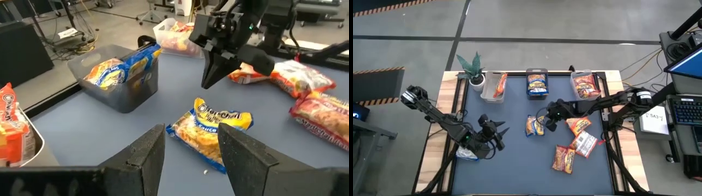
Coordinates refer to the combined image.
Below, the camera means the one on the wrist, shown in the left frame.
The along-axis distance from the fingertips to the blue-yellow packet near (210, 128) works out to 0.167 m.
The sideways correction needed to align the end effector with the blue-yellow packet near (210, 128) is 0.047 m right.
